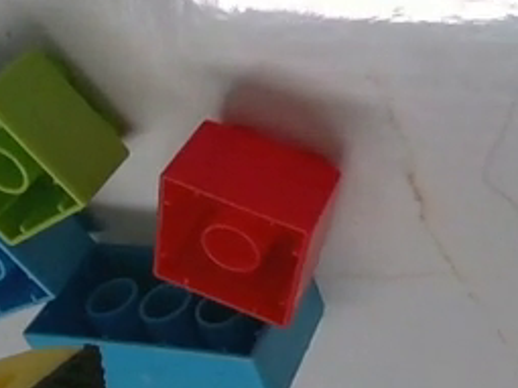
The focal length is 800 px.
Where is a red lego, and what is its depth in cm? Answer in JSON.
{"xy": [248, 220], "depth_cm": 16.0}
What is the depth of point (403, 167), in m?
0.17
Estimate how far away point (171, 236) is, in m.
0.17
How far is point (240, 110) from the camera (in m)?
0.17
